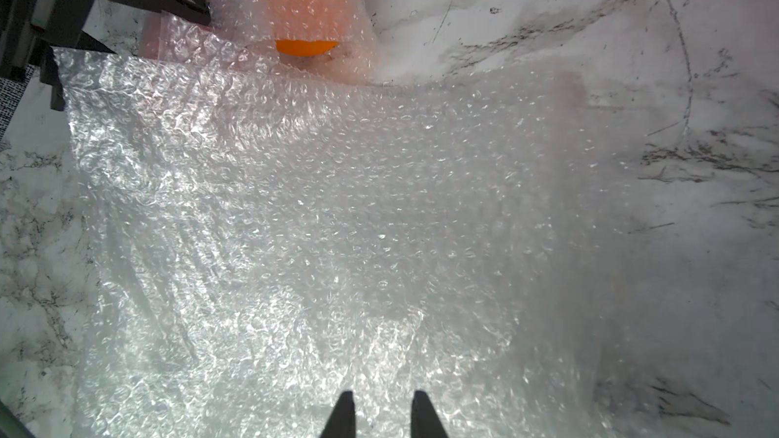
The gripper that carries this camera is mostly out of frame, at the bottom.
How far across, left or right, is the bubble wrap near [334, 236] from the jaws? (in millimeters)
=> 32 mm to the left.
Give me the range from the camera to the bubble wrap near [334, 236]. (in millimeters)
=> 207 mm.
